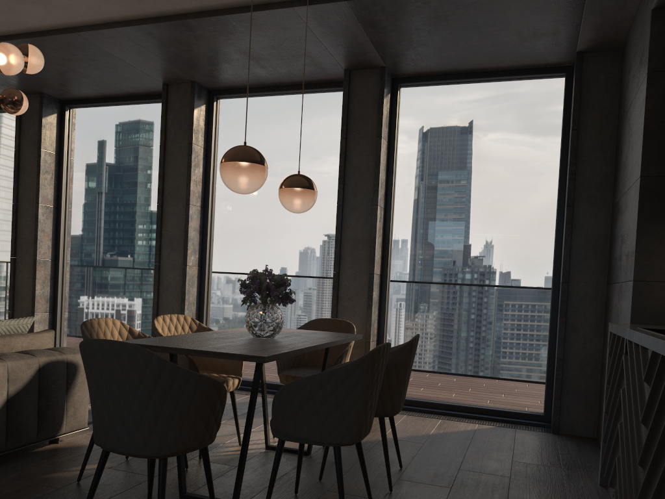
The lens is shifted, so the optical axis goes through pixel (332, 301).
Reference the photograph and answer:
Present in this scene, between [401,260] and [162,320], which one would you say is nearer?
[162,320]

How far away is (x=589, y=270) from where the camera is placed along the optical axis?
4.49 meters

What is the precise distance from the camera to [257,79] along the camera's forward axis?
5.48 m

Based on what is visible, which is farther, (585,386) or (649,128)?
(585,386)

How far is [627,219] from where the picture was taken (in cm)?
366

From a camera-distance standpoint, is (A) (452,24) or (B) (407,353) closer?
(B) (407,353)

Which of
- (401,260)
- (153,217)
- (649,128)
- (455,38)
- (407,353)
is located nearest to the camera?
(407,353)

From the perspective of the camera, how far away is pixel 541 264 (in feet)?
16.0

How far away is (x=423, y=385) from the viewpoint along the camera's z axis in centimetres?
520

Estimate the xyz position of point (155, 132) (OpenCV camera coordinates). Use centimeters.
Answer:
(-189, -181, 612)

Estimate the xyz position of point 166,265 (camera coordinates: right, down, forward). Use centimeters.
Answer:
(-167, -37, 577)

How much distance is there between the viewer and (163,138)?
18.8ft

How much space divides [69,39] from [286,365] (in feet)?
10.8

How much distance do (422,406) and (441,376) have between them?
0.32 m

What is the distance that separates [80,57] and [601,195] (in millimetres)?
4615

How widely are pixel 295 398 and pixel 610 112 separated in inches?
141

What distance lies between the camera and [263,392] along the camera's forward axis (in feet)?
12.3

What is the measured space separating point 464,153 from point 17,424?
4.00 metres

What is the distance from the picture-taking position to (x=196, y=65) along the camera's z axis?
17.1 ft

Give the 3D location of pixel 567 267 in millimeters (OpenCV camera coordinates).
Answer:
(1854, -273, 4518)

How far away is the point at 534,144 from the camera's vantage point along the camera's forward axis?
487cm

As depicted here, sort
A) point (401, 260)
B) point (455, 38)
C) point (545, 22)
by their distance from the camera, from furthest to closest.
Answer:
point (401, 260) > point (455, 38) > point (545, 22)

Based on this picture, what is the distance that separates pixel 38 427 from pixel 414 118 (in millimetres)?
3905
